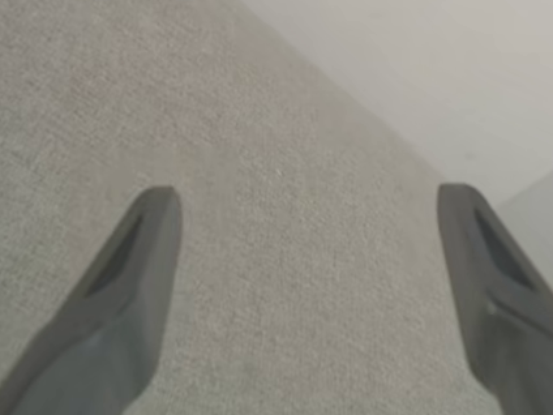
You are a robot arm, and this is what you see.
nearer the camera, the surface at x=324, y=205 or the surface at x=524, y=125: The surface at x=324, y=205.
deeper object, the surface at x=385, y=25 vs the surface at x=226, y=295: The surface at x=385, y=25.
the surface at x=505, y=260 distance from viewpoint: 84 mm.
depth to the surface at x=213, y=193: 263 mm.
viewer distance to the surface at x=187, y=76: 293 mm.
